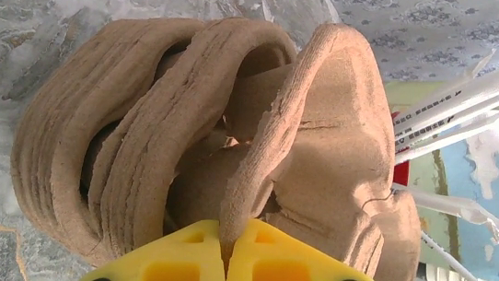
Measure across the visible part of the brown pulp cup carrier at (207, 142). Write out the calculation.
Actual span ≈ 13.7 cm
Opposite edges: (25, 113), (391, 173)
Span in pixels = √((391 - 25)² + (173 - 113)²) = 371 px
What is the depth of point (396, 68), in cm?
62.8
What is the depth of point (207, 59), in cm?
11.1
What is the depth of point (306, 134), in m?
0.137
